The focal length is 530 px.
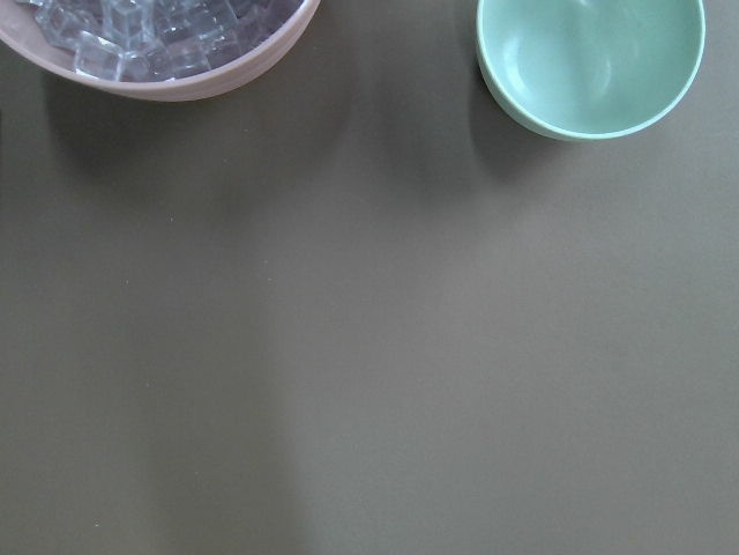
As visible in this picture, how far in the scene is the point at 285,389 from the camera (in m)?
0.35

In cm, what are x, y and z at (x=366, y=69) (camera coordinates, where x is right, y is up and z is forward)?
(-0.3, 13.8, 35.8)

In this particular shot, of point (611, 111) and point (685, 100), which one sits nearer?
point (611, 111)

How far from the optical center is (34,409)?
13.52 inches

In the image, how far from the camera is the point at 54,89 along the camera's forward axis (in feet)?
1.14

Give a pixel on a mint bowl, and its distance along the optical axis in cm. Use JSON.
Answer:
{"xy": [590, 65], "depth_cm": 35.7}

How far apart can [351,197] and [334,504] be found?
203 millimetres

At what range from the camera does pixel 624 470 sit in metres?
0.36

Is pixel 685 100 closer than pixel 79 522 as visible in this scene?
No

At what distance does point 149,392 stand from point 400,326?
169mm

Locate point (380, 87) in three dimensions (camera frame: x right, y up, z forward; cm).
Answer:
(0.6, 12.6, 35.9)

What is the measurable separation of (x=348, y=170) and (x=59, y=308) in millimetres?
208

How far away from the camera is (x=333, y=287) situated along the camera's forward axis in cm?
35.5

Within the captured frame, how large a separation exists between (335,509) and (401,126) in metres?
0.26

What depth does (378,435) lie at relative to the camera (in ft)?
1.16

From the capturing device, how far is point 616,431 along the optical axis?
0.36 meters

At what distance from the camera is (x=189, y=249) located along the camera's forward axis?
1.150 ft
